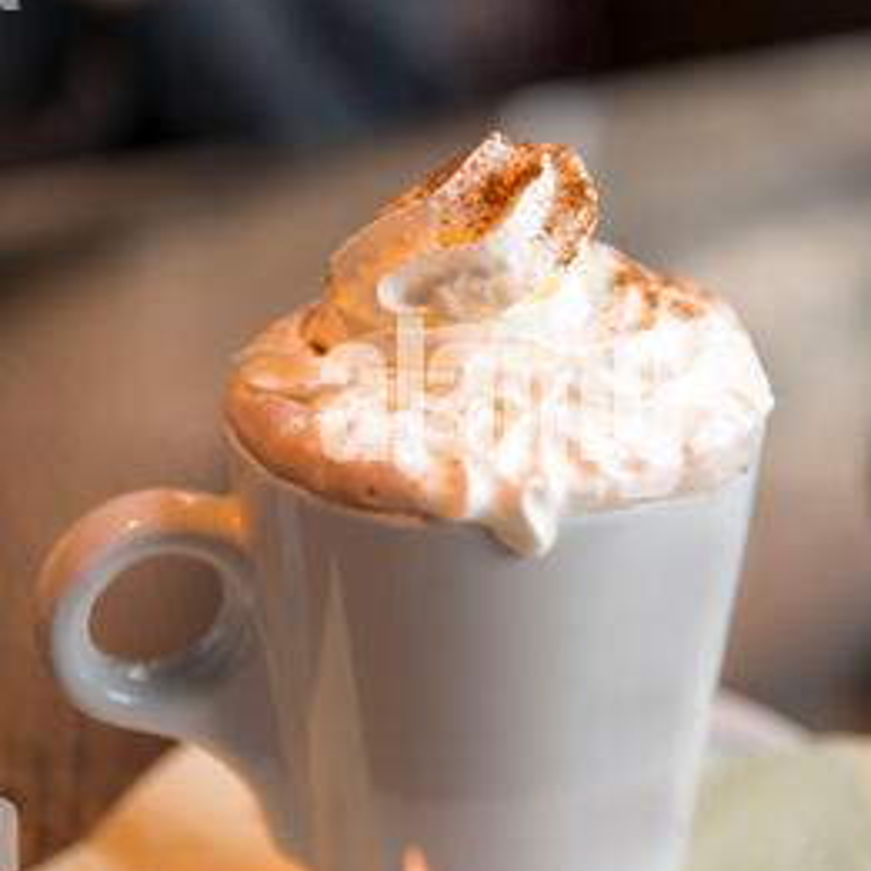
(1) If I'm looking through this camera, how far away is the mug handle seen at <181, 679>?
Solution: 504 mm
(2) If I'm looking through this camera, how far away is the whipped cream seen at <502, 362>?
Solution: 453 mm
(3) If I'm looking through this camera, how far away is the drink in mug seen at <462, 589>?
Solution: 446 mm
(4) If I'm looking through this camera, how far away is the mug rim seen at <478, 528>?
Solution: 439 mm
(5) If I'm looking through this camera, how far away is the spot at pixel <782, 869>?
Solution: 523 mm
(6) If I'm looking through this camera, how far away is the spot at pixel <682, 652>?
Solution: 472 mm
